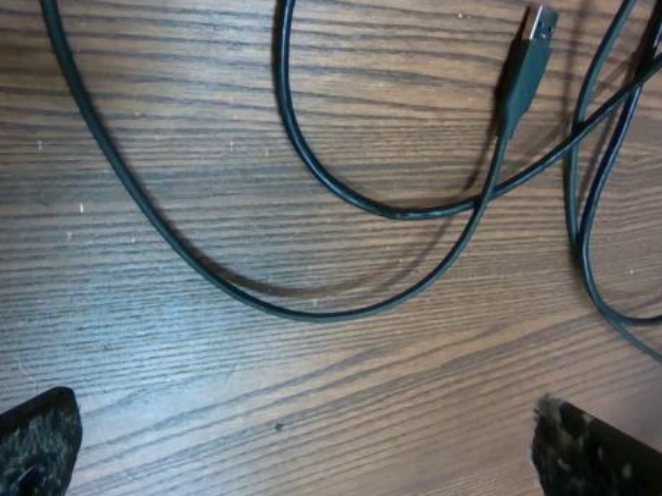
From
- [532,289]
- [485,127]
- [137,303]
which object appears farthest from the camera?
[532,289]

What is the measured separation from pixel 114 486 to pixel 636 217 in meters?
0.29

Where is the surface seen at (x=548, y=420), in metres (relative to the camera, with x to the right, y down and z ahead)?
(0.043, 0.034, 0.093)

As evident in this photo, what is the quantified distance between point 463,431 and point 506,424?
0.03m

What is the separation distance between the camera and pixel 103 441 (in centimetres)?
19.2

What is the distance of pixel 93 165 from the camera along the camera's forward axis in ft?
0.48

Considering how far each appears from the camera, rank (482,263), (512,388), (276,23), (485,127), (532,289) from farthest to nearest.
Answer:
(512,388) > (532,289) > (482,263) > (485,127) > (276,23)

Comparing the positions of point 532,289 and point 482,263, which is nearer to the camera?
point 482,263

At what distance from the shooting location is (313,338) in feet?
0.69

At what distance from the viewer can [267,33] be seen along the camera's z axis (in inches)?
5.92

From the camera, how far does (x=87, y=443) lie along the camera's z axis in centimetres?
18.9

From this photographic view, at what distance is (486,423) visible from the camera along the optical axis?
286 millimetres

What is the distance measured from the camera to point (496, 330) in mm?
253

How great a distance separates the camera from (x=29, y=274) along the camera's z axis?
0.504ft

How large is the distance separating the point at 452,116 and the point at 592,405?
0.25 meters

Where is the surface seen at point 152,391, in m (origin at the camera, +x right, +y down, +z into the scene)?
(-0.074, 0.059, 0.190)

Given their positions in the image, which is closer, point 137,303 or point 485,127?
point 137,303

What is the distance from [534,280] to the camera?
0.812 ft

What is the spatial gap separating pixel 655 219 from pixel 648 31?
105 millimetres

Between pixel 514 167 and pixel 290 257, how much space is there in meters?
0.11

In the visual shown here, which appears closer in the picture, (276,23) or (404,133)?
(276,23)

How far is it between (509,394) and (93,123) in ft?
0.86

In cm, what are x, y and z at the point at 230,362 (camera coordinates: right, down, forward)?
(-4.3, 4.9, 19.9)
